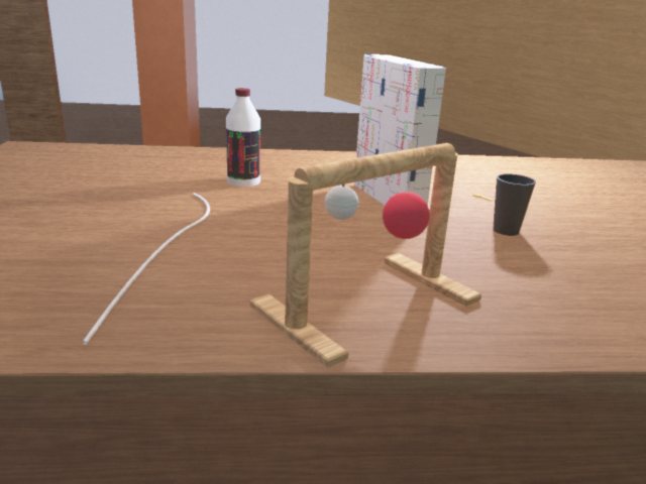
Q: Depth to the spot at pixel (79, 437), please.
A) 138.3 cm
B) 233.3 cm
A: A
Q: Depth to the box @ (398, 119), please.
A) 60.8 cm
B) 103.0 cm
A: B
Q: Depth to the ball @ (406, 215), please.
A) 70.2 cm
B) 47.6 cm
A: A
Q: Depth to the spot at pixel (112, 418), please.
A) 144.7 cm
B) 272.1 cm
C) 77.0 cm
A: A
